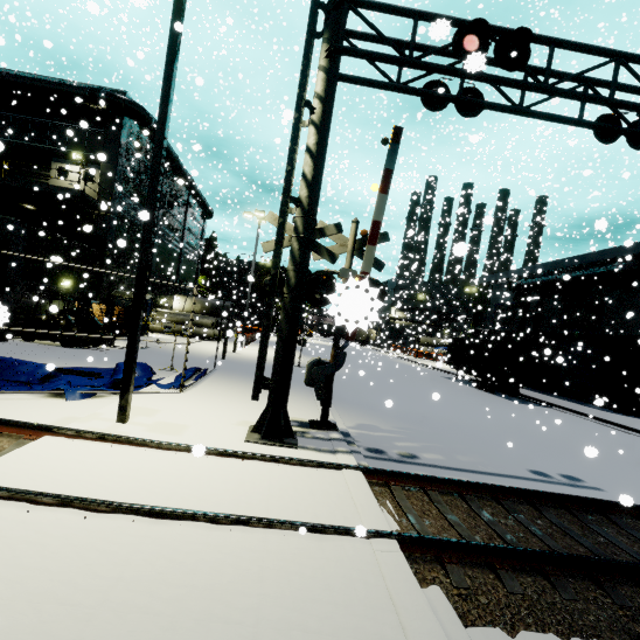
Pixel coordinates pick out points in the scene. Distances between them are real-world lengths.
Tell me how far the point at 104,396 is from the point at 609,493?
40.2 feet

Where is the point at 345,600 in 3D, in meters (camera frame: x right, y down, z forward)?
(0.23, 2.58, 3.31)

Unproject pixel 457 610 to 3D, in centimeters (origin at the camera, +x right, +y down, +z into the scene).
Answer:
(142, 302, 380)

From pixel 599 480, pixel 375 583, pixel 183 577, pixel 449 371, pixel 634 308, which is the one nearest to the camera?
pixel 183 577

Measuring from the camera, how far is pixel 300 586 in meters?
3.38

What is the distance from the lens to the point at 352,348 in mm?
60925

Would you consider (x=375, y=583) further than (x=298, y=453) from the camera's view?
No

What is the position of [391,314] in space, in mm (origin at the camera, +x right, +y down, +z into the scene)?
(14394, -809, 76749)

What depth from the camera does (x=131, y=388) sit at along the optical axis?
280 inches

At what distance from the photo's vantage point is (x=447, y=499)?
6.48 m

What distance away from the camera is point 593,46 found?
7.90 m

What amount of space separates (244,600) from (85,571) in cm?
142

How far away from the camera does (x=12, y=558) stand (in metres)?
3.07

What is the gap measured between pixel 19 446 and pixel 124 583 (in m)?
3.80

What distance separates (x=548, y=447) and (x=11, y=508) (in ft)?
45.2

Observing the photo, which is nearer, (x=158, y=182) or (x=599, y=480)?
(x=158, y=182)

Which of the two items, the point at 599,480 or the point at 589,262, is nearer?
the point at 599,480

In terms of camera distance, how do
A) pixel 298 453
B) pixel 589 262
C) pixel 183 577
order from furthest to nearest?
1. pixel 589 262
2. pixel 298 453
3. pixel 183 577

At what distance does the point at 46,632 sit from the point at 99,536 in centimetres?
117

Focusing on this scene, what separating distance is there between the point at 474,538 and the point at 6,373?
10.8 metres

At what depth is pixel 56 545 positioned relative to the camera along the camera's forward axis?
3.33 m

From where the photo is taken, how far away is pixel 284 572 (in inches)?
139

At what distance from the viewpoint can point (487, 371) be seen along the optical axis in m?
26.9
